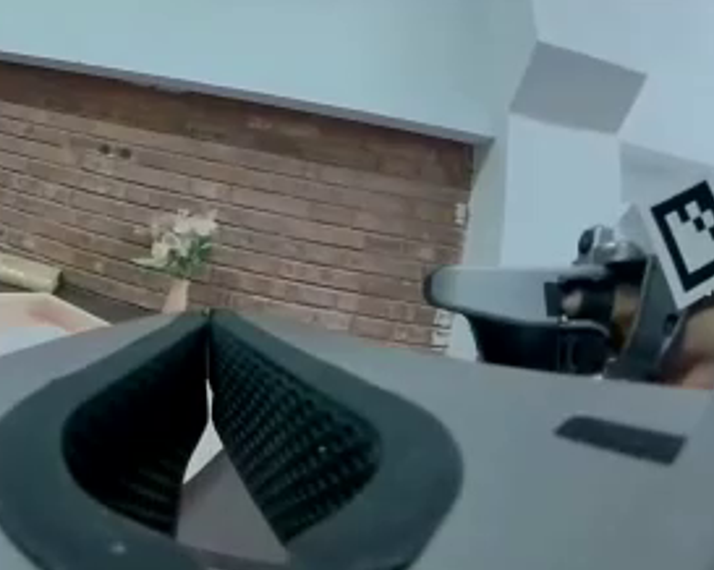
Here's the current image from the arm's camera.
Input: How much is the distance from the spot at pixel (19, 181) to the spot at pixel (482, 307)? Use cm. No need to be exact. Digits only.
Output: 133
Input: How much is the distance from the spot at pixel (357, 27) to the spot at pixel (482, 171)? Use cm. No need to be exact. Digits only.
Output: 58
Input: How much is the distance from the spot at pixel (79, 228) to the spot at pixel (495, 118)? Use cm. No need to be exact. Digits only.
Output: 129
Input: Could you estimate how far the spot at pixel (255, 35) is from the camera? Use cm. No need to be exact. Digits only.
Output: 93
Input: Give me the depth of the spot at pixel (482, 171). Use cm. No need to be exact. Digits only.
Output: 122
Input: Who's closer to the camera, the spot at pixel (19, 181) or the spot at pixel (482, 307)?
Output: spot at pixel (482, 307)
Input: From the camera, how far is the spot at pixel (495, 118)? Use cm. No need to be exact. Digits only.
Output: 113
